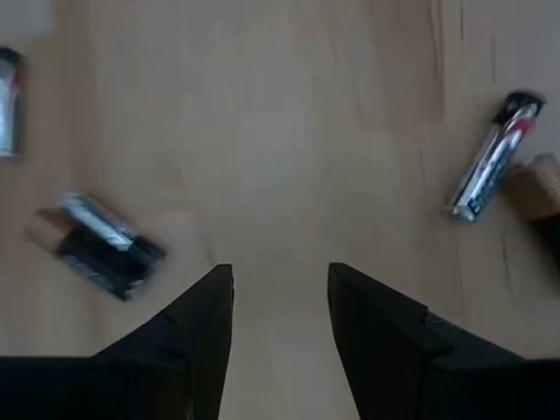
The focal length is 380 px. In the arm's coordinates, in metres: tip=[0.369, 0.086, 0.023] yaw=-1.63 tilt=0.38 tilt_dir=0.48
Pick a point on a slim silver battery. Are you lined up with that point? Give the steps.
Slim silver battery: pixel (520, 110)
Spot straight below the gripper: (285, 261)
Offset right in the picture ≈ 0.073 m
Offset up in the picture ≈ 0.050 m
Picture right, in the arm's axes = (cos(yaw), sin(yaw)) = (cos(-1.63), sin(-1.63)) = (-0.059, -0.998)
Picture up, in the arm's axes = (-sin(yaw), cos(yaw)) = (0.998, -0.059)
Move = offset right × picture right + offset up × picture up = 0.073 × (-0.059, -0.998) + 0.050 × (0.998, -0.059) = (0.046, -0.076) m
Goal = tip + move = (0.369, 0.086) + (0.046, -0.076) = (0.415, 0.010) m
Length of the move = √(0.046² + (-0.076)²) = 0.089 m
Lined up (within 0.02 m)? 0.089 ≥ 0.02, so no
